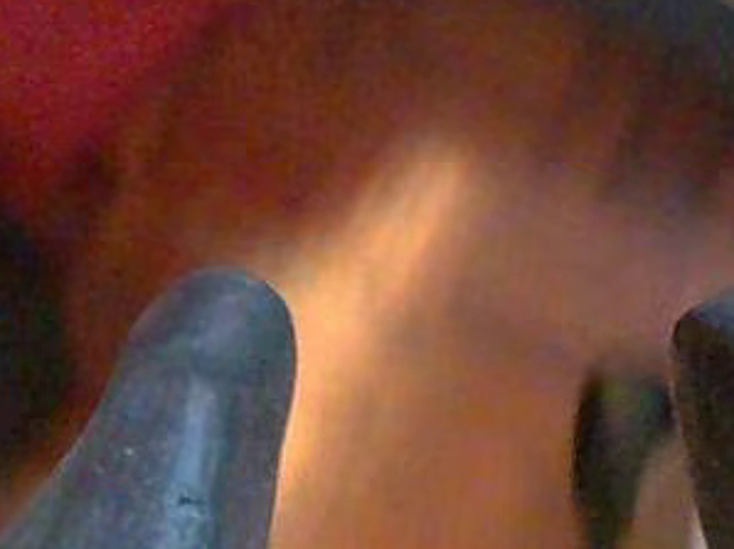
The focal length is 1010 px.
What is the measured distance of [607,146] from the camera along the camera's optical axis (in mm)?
683

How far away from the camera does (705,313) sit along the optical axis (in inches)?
3.74

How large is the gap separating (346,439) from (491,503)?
0.356 feet

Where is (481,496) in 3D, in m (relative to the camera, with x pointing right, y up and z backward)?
(0.078, -0.151, -0.673)

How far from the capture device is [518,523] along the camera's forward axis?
668 mm

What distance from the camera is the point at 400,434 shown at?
0.687m

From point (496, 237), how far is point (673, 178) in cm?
12.7

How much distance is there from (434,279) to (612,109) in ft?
0.558

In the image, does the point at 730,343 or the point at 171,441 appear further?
the point at 730,343

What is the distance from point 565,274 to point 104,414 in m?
0.625

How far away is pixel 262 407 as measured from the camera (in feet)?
0.268

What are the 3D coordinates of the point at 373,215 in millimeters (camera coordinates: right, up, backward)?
(5, 41, -707)

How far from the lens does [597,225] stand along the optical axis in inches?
26.72

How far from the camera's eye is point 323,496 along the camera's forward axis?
0.692 m

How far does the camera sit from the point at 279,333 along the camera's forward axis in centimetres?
9.5

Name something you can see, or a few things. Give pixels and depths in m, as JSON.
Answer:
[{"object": "wooden floor", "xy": [405, 432], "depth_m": 0.686}]

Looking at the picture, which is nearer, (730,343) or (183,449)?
(183,449)
